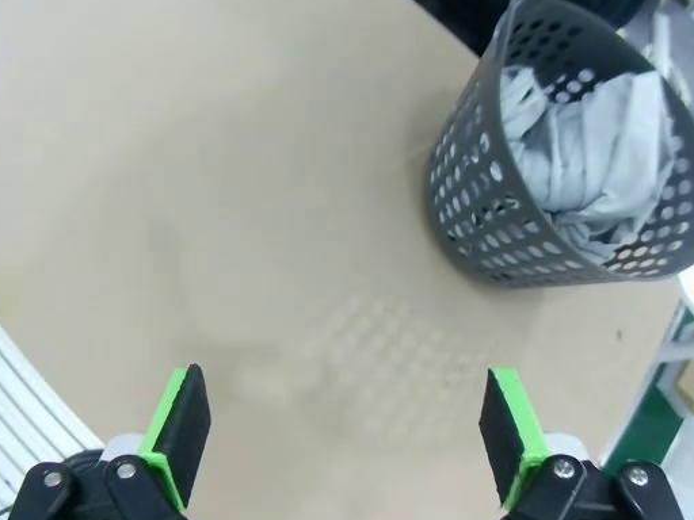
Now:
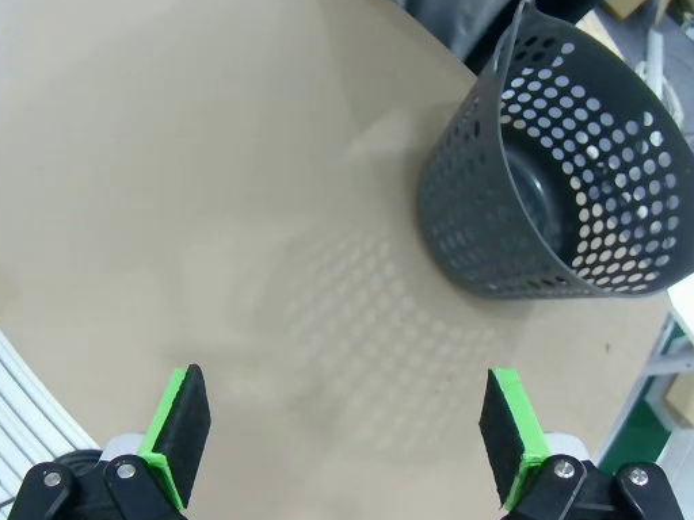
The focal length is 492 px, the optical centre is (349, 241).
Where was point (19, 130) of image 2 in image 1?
[19, 129]
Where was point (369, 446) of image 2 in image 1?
[379, 439]
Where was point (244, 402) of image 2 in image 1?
[252, 398]
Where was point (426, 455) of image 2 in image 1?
[437, 448]
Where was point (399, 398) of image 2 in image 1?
[409, 391]
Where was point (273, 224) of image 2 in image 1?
[277, 216]
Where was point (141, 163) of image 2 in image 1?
[143, 158]
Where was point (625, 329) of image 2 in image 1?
[637, 316]
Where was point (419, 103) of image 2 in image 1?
[423, 90]
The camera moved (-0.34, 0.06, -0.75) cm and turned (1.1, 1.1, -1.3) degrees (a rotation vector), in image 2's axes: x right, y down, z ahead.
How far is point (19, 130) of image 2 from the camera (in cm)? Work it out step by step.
In image 1: (19, 129)
Lens distortion: too large to triangulate
Depth ≈ 42.2 cm
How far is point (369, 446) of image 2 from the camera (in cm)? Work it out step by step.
In image 1: (379, 439)
Lens distortion: too large to triangulate
Depth ≈ 44.4 cm
